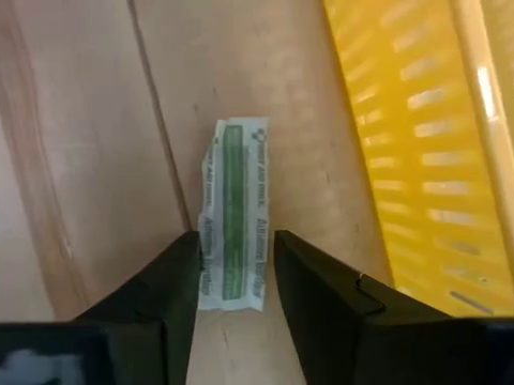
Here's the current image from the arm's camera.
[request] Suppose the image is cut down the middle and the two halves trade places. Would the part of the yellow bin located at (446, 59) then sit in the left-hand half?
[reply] yes
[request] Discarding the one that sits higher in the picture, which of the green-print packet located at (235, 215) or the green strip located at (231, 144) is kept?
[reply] the green-print packet
